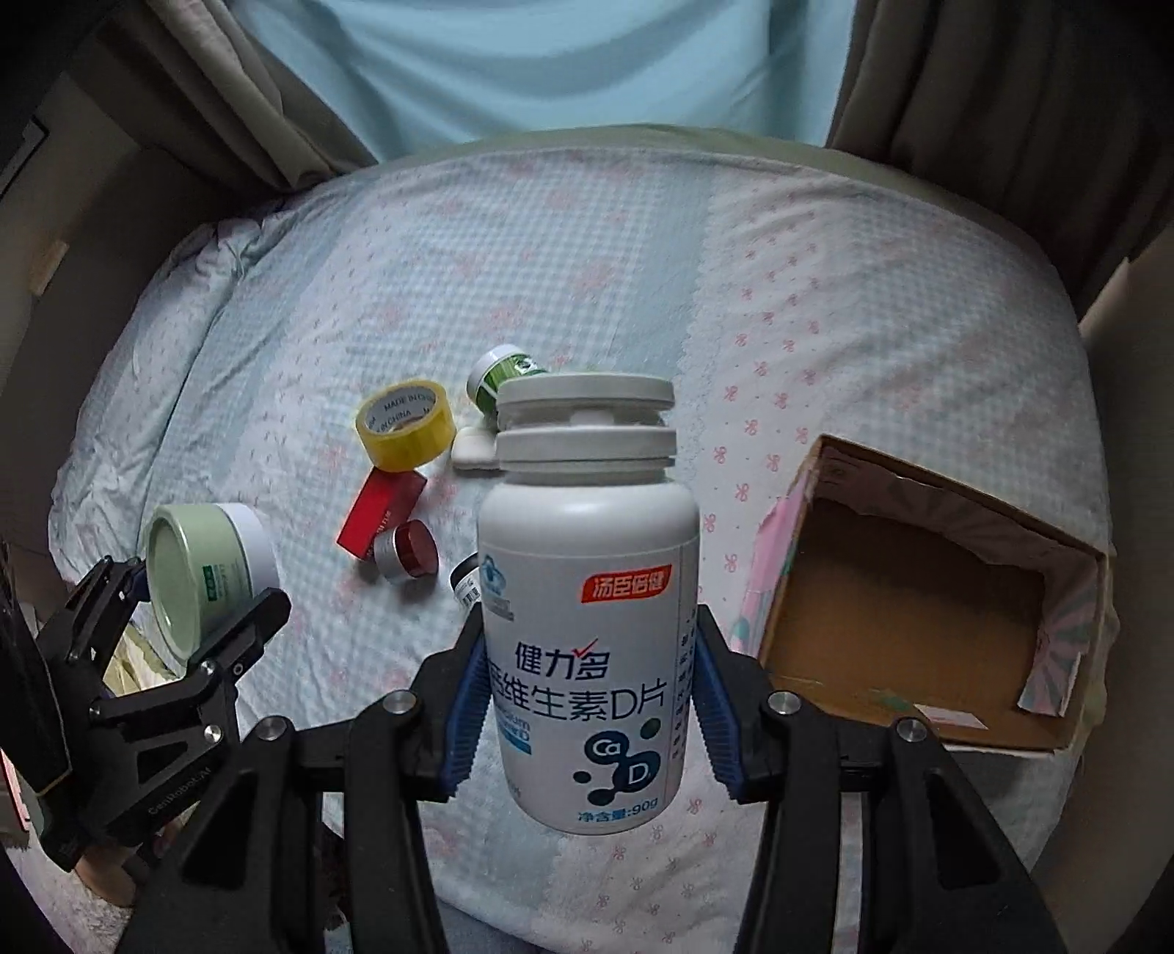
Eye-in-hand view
* **width across the white vitamin bottle:** 4.6 centimeters.
* **the bed sheet at x=800, y=303 to the yellow tape roll at x=405, y=425 dist:** 41.9 centimeters.
* **the white vitamin bottle-the bed sheet at x=800, y=303 closer to camera:** The white vitamin bottle.
* **the yellow tape roll distance from viewpoint:** 40.8 centimeters.
